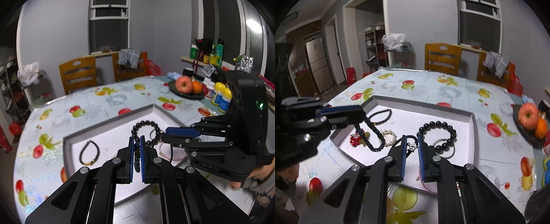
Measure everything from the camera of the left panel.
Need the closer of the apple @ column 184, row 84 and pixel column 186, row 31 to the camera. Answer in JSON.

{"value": "apple @ column 184, row 84"}

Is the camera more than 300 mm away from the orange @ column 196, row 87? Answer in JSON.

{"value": true}

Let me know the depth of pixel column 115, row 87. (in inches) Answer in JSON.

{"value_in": 21.1}

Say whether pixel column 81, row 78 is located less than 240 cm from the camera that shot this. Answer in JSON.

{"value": true}

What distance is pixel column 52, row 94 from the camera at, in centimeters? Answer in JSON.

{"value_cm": 98.8}

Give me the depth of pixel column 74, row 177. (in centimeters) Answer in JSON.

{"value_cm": 5.3}

